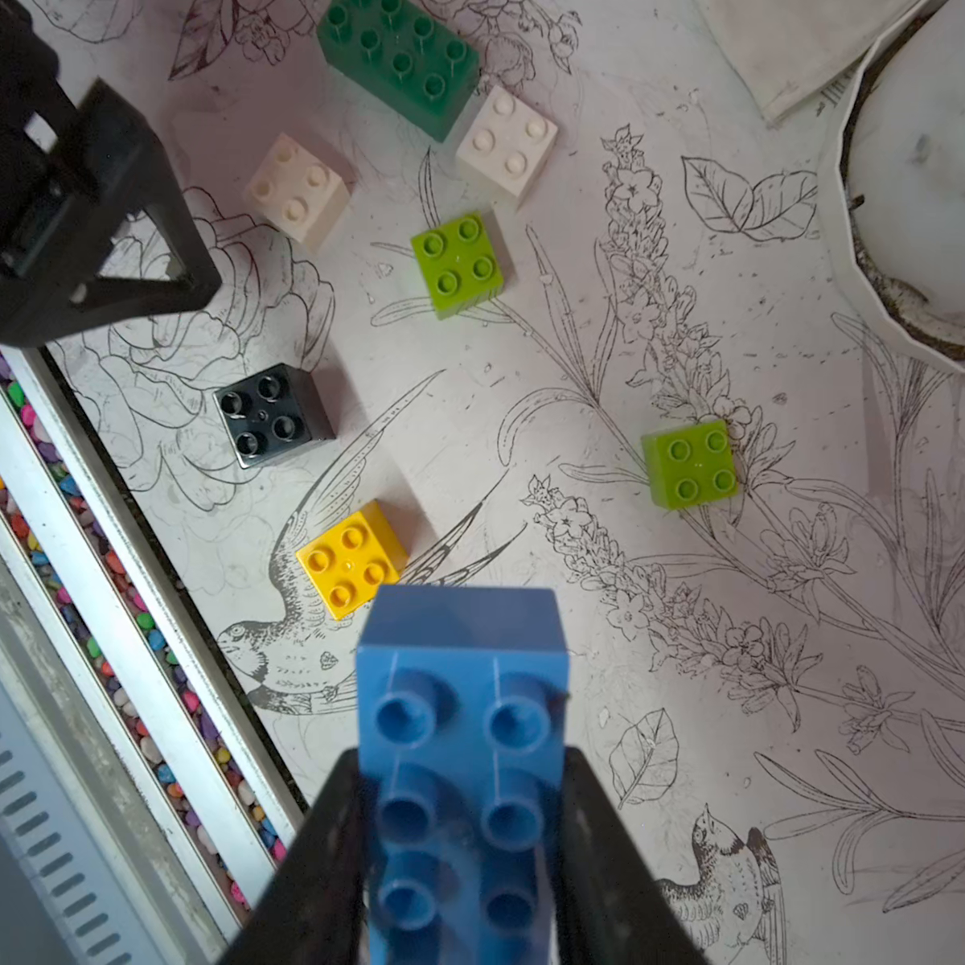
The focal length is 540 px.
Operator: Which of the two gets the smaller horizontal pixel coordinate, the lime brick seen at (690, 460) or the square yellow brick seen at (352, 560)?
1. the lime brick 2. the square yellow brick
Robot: 2
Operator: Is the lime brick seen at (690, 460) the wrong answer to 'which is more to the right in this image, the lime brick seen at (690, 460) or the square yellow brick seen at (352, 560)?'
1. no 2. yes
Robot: 1
